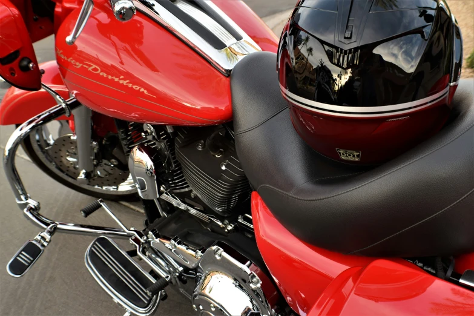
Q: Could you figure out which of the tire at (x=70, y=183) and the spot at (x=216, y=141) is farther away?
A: The tire at (x=70, y=183) is the more distant one.
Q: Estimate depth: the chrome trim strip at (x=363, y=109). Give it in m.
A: The camera is 1.07 m from the chrome trim strip at (x=363, y=109).
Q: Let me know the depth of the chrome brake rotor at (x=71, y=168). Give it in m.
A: 1.92 m.
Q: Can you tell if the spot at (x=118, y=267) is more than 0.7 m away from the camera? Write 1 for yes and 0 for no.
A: 1
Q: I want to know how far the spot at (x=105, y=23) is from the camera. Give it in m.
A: About 1.35 m from the camera.
